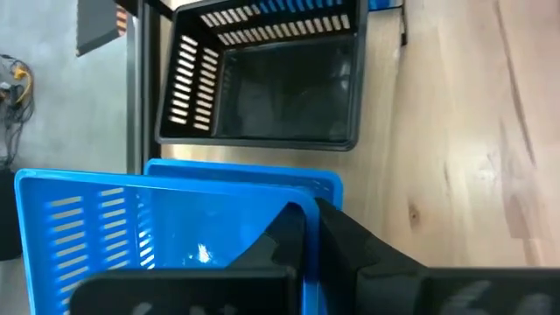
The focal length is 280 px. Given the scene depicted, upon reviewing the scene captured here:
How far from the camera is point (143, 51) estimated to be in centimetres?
37.3

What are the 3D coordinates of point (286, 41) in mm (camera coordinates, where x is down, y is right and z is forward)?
(-103, 4, 245)

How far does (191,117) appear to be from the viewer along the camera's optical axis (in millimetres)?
250

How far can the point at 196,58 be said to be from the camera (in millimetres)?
251

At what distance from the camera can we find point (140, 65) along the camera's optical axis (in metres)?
0.369

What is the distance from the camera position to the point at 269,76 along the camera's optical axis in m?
0.254

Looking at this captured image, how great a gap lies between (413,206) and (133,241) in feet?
0.689

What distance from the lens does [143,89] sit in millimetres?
360

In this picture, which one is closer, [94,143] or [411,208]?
[411,208]

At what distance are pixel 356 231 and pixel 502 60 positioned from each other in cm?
23.0

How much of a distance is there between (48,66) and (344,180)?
2590 mm

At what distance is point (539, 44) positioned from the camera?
21.0 centimetres

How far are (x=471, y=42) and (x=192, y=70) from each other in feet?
0.768

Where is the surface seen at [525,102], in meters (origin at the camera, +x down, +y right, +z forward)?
(-0.043, 0.182, 0.210)

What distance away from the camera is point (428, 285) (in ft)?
0.115

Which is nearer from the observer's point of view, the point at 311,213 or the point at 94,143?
the point at 311,213

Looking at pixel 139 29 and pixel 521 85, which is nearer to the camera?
pixel 521 85

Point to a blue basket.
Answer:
[167, 232]
